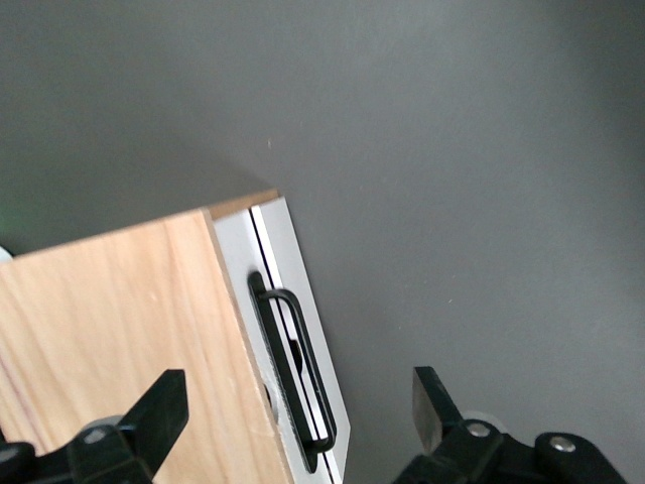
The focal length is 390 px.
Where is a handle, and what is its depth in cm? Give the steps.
Location: (312, 446)
Endpoints: (279, 373), (315, 362)
Span in pixels = sqrt((315 - 279)^2 + (373 - 362)^2) = 38 px
Actual span ≈ 3.6 cm
Depth = focal length * actual span / span in pixels = 390 * 3.6 / 38 = 36.9 cm
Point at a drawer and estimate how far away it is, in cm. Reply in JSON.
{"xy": [256, 237], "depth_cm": 38.2}
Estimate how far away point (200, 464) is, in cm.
33.6
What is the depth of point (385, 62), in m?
0.438
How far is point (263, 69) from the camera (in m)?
0.460
